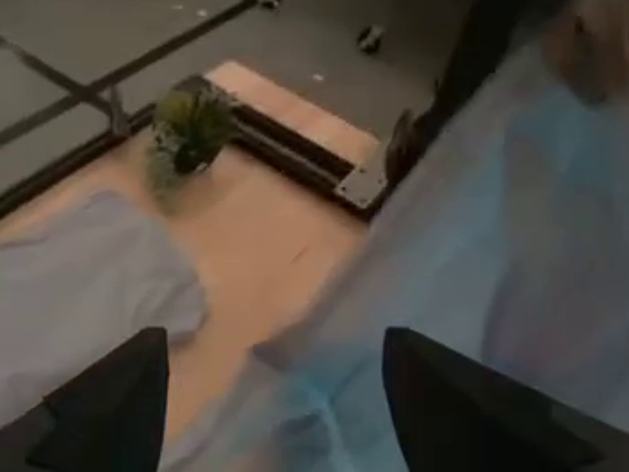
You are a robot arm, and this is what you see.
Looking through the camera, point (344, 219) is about 798 mm away.
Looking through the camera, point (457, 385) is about 83 mm away.
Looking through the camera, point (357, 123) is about 2469 mm away.
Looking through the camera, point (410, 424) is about 97 mm away.
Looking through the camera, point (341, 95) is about 2571 mm away.
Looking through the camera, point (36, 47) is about 2300 mm away.
